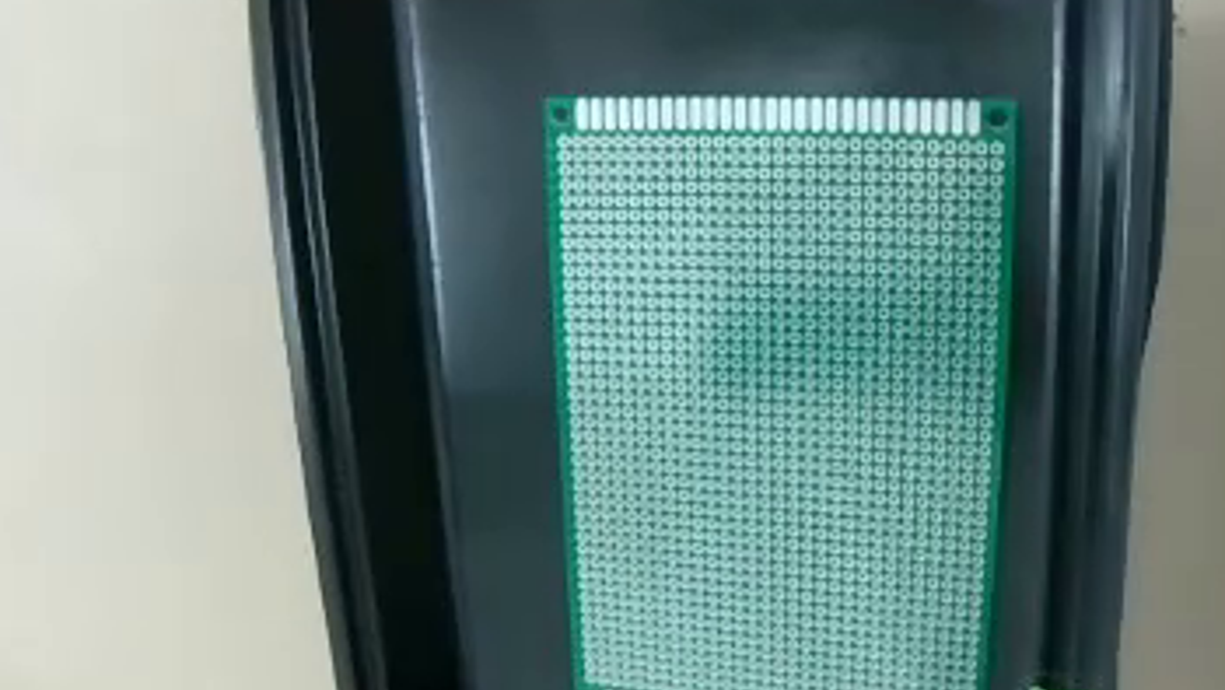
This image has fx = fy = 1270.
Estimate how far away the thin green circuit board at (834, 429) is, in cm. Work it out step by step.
True size: about 7.8 cm
Opposite edges: (561, 429), (1002, 429)
Size in the image = 1002 - 561 = 441 px
Depth = focal length * true size / size in the image = 1270 * 7.8 / 441 = 22.5 cm
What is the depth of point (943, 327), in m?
0.205
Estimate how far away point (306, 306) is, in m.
0.199
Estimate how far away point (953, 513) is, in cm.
21.4
